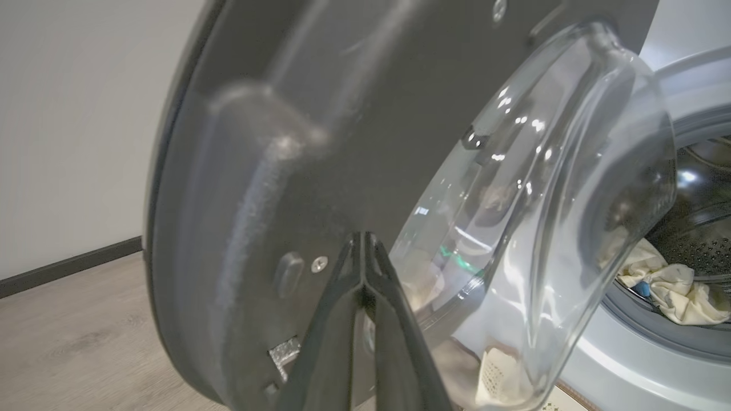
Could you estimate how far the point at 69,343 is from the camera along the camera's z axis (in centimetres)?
50.9

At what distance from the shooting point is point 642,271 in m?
0.428

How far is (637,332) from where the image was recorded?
0.387 meters

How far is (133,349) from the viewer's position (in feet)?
1.764

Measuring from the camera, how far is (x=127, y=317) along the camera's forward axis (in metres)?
0.582

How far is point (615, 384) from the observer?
410mm

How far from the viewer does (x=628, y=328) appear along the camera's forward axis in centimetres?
39.3

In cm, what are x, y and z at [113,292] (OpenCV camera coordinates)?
(-56.7, 21.0, 61.7)

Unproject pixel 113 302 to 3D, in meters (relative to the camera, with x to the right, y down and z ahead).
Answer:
(-0.551, 0.225, 0.599)

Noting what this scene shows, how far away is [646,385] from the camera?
1.267 ft

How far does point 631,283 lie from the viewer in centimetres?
43.7
